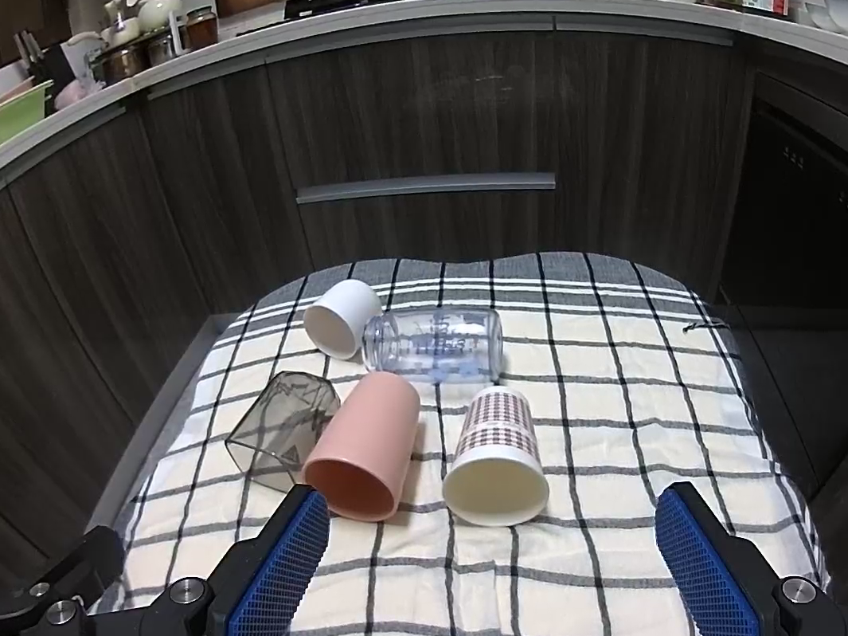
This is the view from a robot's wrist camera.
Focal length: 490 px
Can u tell how long the patterned paper cup @ [497, 461] is
I need it in inches. -> 4 inches.
In the real world, how long is the pink cup @ [365, 449] in inches? -> 5 inches.
Teleop here, how wide is the pink cup @ [365, 449] so I can set the jaws in inches? -> 3 inches.
How far is the white cup @ [341, 317] to the smoky square cup @ [283, 421] in inches? -> 5 inches.
Report the point-to-point distance between the counter @ [404, 11] and the patterned paper cup @ [497, 461]. I need it in inches. -> 34 inches.
